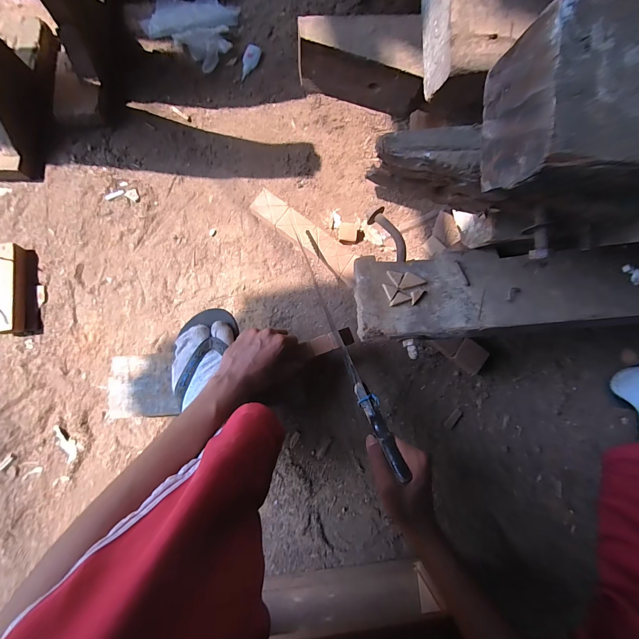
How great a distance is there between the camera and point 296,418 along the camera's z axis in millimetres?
605

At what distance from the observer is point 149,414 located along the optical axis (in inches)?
21.95

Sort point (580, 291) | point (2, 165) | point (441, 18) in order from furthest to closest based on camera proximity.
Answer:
point (2, 165), point (580, 291), point (441, 18)

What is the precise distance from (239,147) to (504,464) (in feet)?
2.92

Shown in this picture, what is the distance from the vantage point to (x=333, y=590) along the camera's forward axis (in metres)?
0.55

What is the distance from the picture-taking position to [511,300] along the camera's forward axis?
1.339ft

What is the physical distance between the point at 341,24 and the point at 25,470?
858mm

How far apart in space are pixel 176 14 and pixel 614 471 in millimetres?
1282

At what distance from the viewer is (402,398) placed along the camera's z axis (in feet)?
2.08

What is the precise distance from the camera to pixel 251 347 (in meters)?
0.47

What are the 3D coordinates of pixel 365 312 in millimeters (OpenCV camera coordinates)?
(59, -9, 396)

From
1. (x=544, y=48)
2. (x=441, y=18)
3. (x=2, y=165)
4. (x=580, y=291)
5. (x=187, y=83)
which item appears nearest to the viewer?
(x=544, y=48)

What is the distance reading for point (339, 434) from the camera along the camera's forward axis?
2.044 ft

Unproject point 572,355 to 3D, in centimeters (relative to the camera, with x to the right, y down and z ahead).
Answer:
(53.7, 7.5, 65.5)

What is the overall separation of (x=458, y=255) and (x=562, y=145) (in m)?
0.23

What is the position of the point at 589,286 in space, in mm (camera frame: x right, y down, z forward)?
(367, -45, 418)

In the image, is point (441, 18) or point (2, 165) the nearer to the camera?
point (441, 18)

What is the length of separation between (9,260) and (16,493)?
421 millimetres

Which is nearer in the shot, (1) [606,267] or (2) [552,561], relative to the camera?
(1) [606,267]

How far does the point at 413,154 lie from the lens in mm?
267

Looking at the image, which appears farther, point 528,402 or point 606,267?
point 528,402

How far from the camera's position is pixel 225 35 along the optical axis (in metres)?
0.72

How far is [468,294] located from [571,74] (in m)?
0.25
